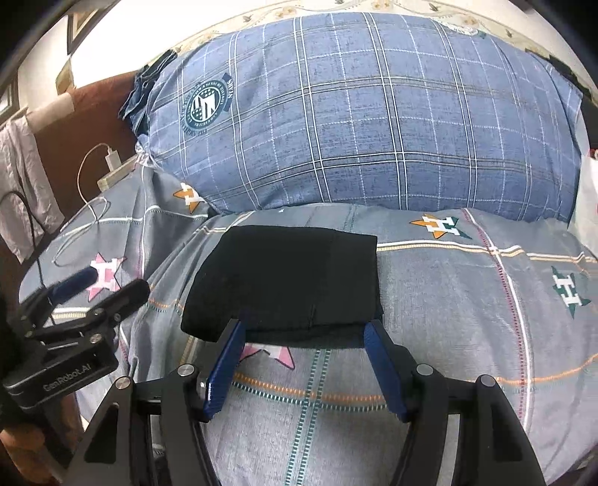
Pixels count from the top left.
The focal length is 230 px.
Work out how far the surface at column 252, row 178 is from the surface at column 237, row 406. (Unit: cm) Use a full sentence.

A string stretched from the surface at column 252, row 178 to the surface at column 237, row 406 would measure 41.5 cm.

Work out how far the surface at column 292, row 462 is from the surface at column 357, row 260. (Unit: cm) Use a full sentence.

A string stretched from the surface at column 292, row 462 to the surface at column 357, row 260 would measure 20.1 cm.

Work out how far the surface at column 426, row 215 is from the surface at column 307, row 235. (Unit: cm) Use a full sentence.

A string stretched from the surface at column 426, row 215 to the surface at column 307, row 235 would measure 25.9 cm.

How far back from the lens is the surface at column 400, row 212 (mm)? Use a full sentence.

From the lens, the surface at column 400, row 212 is about 390 mm away.

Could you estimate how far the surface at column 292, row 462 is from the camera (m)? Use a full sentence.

Measured from the camera, the surface at column 292, row 462 is 0.140 m away.

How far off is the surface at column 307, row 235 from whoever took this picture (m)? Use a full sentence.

The surface at column 307, row 235 sits 0.261 m from the camera.

